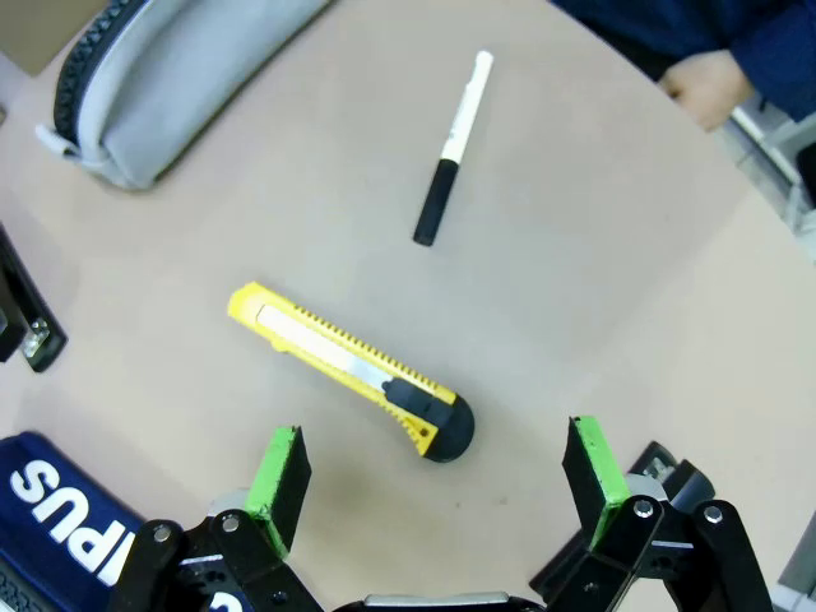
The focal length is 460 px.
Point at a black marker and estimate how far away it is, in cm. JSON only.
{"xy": [468, 107], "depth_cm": 26.2}
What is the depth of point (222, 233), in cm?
24.3
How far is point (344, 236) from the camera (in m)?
0.251
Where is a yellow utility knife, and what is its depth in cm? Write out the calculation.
Position in the image: (435, 417)
Edges: (247, 284), (467, 445)
Span in pixels = √((467 − 247)² + (445 − 284)²) = 273 px
Physical span ≈ 14.5 cm
Distance = focal length × physical span ÷ span in pixels = 460 × 14.5 ÷ 273 = 24.4 cm
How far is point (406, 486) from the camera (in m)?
0.241
